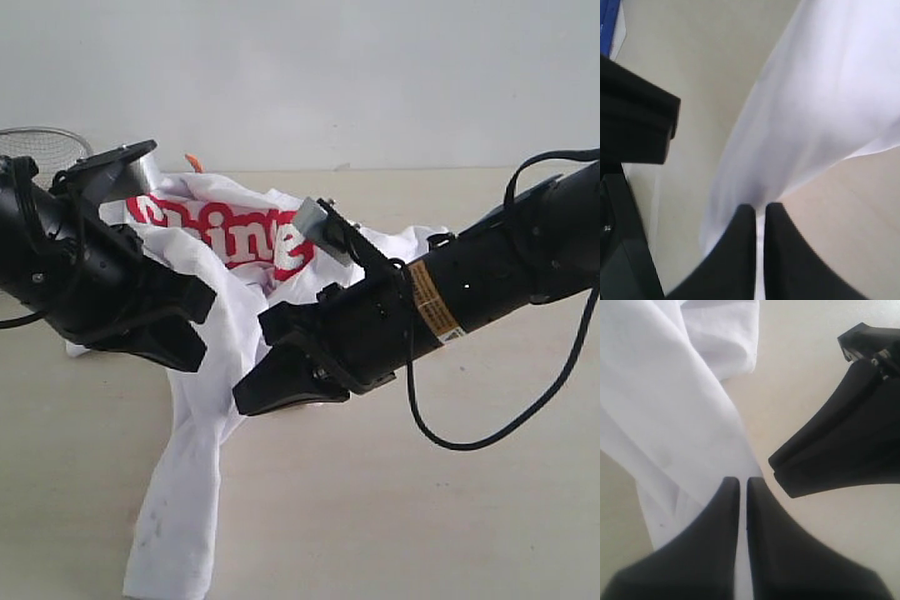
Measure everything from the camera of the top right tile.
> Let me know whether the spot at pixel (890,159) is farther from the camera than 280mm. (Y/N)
N
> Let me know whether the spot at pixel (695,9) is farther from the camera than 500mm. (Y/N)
N
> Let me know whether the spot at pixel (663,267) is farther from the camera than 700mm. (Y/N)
N
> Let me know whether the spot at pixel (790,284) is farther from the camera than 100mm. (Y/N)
N
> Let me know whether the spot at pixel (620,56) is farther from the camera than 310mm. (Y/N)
Y
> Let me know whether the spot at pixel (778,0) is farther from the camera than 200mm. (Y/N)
Y
